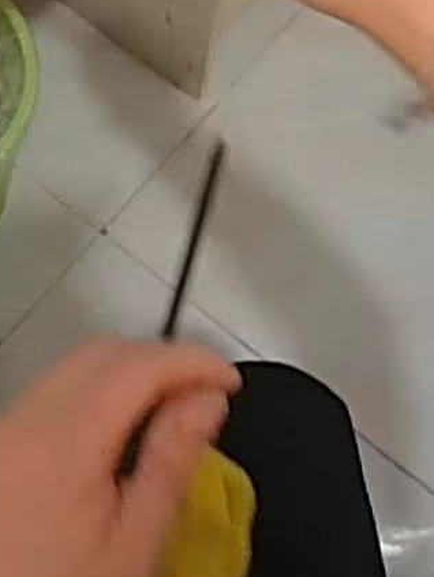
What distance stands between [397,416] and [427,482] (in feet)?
0.242

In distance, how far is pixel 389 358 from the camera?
1140 millimetres

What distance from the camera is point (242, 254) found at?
1194mm

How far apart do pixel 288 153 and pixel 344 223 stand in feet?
0.341

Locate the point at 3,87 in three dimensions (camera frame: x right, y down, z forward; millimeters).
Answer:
(-222, -208, 998)

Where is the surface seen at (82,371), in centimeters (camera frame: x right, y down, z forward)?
(-4.2, 2.6, 31.3)

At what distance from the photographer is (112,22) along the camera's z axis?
45.35 inches

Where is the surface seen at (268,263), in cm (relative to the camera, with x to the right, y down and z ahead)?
(6.0, -3.0, 118.6)

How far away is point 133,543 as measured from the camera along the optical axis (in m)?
0.306

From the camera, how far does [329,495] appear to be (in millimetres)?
615

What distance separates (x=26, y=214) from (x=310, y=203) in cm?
33.1

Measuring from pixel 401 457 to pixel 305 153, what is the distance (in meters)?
0.354

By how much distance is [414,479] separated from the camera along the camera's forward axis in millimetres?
1127

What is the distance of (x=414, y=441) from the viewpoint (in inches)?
44.56

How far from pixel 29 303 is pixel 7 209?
0.112 meters

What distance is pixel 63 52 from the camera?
3.765 feet

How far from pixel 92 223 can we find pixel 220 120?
0.204 m

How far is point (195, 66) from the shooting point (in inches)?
45.23
